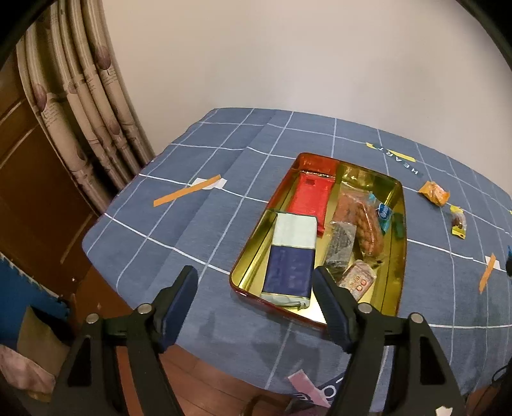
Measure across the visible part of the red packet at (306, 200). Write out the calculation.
True span ≈ 5.3 cm
Edges: (292, 197), (326, 206)
Apparent span = √((326 − 292)² + (206 − 197)²) = 35 px
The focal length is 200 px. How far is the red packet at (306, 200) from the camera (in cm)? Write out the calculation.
Distance from the camera = focal length × true span ÷ apparent span = 200 × 5.3 ÷ 35 = 30.3 cm
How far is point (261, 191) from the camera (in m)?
0.324
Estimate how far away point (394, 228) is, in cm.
23.6
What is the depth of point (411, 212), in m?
0.262
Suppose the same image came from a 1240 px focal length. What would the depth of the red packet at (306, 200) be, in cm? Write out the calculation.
Distance from the camera = focal length × true span ÷ apparent span = 1240 × 5.3 ÷ 35 = 187.8 cm
